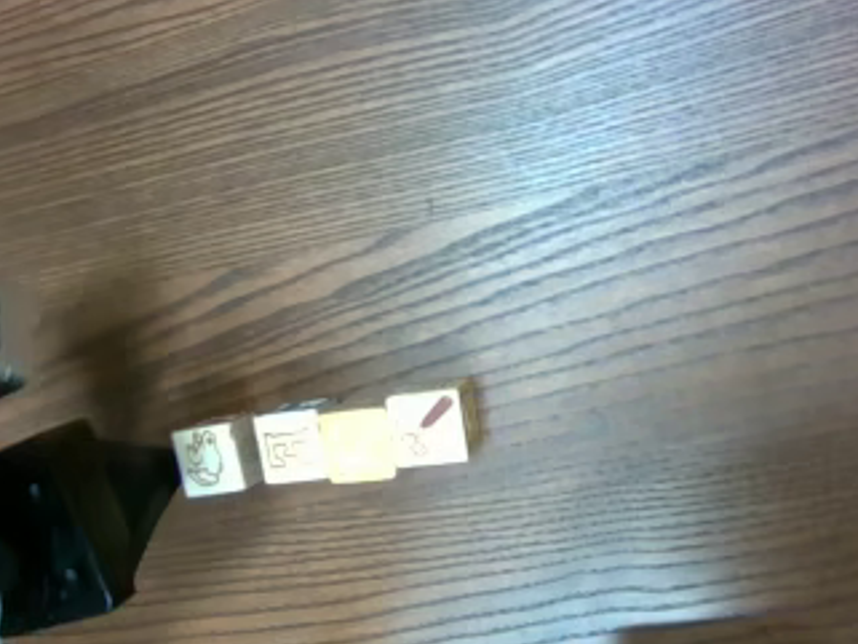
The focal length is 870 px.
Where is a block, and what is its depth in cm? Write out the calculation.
Pixel: (212, 447)
Endpoints: (210, 423), (225, 494)
Apparent size = sqrt((225 - 210)^2 + (494 - 423)^2) = 73 px
Physical size: about 3.2 cm
Depth = focal length * physical size / apparent size = 870 * 3.2 / 73 = 38.1 cm
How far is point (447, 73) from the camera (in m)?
0.351
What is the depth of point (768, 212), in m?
0.325
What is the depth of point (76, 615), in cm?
30.2
